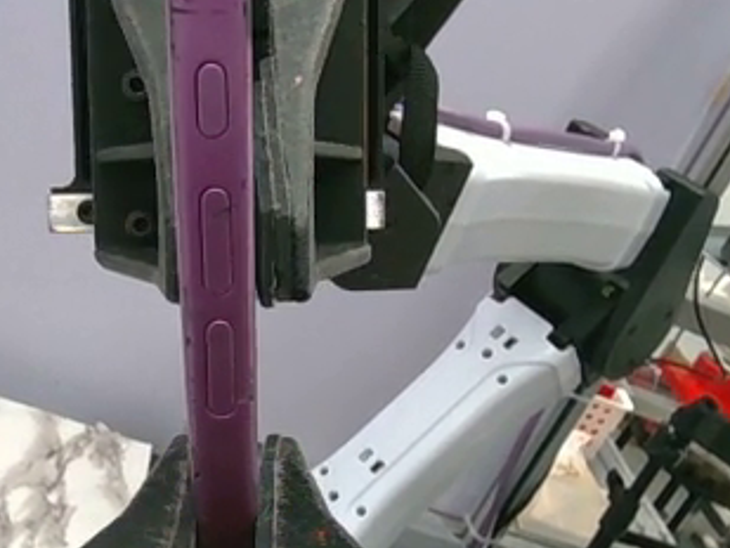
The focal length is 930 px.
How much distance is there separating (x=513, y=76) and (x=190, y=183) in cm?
66.6

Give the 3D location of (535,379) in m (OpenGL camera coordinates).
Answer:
(0.095, -0.060, -0.530)

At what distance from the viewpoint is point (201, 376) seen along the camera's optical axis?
0.332ft

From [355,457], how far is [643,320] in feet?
0.592

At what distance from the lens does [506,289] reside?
0.561 m

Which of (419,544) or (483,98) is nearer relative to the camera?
(483,98)

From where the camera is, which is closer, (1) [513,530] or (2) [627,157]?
(2) [627,157]

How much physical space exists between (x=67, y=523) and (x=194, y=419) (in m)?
0.621

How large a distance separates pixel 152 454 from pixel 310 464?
159mm

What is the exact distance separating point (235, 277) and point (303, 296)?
42 millimetres

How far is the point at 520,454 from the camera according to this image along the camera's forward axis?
832mm

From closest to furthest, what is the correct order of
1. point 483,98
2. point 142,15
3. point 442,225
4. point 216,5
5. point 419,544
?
point 216,5 < point 142,15 < point 442,225 < point 483,98 < point 419,544

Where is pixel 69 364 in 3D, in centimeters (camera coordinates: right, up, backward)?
(-26.1, -8.0, -79.4)

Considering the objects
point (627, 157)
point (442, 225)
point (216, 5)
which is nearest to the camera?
point (216, 5)

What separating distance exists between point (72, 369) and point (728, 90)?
1.903 feet

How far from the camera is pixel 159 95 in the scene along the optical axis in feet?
0.526

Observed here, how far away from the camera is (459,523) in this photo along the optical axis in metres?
0.869

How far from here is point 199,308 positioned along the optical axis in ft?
0.324

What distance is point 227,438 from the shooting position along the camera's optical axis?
0.104 m

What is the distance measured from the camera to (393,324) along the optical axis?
0.819 meters

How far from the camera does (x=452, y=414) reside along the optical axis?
0.530 metres

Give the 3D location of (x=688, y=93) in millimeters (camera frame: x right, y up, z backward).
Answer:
(249, 139, -752)

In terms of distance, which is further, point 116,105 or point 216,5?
point 116,105
